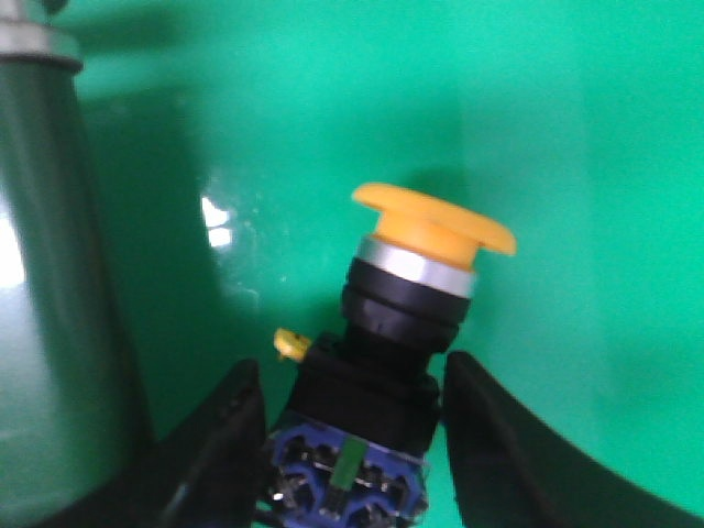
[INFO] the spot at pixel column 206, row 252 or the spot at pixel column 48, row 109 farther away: spot at pixel column 206, row 252
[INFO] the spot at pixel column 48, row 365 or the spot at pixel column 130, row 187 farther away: spot at pixel column 130, row 187
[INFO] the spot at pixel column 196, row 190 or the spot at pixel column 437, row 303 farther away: spot at pixel column 196, row 190
